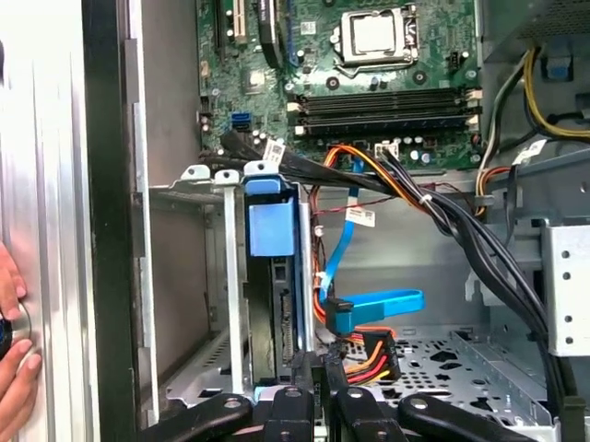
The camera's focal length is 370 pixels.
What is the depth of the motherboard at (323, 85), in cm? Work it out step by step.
Actual span ≈ 24.2 cm
Edge pixels: (200, 85), (478, 85)
Apparent span = 478 - 200 = 278 px
Depth = focal length * actual span / apparent span = 370 * 24.2 / 278 = 32.2 cm
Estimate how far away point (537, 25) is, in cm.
25.9
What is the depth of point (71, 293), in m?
0.361
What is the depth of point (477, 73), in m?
0.309
